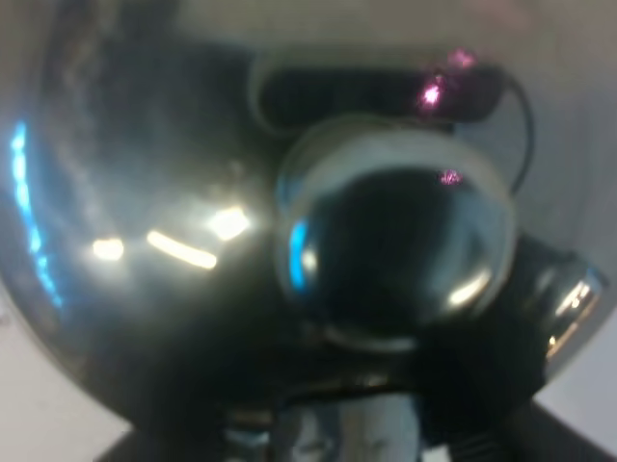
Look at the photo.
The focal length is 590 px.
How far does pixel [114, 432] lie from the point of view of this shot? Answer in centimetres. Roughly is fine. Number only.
18
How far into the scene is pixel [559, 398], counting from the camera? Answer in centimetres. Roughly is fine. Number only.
19
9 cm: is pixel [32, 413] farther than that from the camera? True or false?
true
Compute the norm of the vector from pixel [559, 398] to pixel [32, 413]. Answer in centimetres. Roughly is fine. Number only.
16
